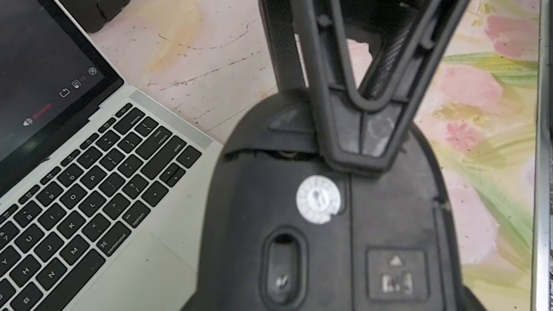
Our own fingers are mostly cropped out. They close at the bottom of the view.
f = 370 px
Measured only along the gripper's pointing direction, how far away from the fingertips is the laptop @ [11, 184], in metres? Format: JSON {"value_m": 0.185}
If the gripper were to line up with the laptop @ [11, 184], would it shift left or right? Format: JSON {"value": "left"}
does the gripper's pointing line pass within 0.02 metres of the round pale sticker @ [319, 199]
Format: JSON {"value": false}
